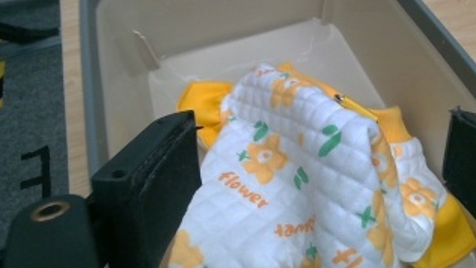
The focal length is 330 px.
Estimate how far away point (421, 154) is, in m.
0.214
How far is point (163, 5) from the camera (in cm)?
24.3
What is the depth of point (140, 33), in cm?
24.8
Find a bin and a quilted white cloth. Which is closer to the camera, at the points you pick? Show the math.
Bin: at (330, 15), depth ≈ 29.6 cm
Quilted white cloth: at (317, 199), depth ≈ 13.8 cm
Compare the depths: 13.8 < 29.6
Answer: quilted white cloth
